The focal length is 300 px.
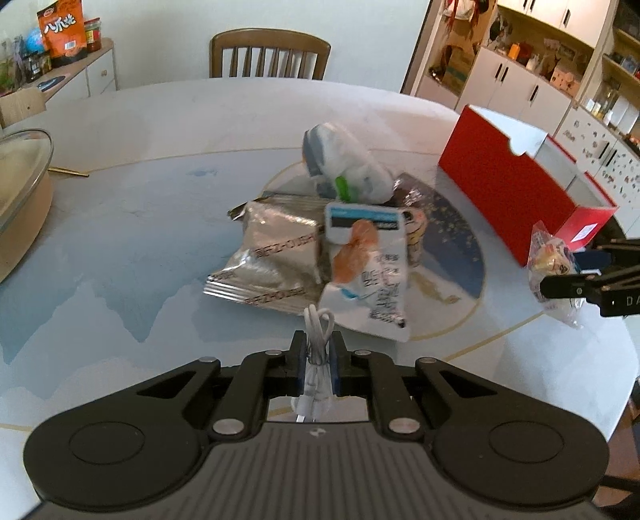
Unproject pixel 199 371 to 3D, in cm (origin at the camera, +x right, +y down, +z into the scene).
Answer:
(-3.7, 3.3, 8.6)

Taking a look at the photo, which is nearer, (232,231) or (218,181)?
(232,231)

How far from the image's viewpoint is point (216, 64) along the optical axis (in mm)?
909

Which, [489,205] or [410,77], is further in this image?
[410,77]

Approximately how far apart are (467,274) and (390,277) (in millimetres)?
108

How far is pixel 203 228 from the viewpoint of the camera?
0.822ft

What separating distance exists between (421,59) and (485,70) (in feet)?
2.774

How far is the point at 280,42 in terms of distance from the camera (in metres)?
0.896

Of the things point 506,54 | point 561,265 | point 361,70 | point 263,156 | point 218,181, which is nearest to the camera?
point 561,265

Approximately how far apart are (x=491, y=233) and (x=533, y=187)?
0.083 m

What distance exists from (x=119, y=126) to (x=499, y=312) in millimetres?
545

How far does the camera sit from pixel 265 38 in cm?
87.4

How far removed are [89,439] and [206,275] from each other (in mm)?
185

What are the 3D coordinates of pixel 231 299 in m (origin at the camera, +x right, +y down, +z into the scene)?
(-0.058, 0.022, 0.199)

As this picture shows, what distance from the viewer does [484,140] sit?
0.318 meters

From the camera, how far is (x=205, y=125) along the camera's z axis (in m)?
0.364

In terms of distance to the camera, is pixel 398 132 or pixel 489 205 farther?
pixel 398 132

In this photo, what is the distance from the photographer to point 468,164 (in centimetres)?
35.4

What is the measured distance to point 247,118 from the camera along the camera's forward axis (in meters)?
0.392

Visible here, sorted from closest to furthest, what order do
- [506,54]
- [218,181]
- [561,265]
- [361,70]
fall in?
[561,265]
[218,181]
[361,70]
[506,54]

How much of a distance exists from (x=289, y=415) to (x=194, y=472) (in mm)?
138

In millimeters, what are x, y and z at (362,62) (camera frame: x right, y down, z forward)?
(200, -903, 1094)

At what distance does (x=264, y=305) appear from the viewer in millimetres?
200
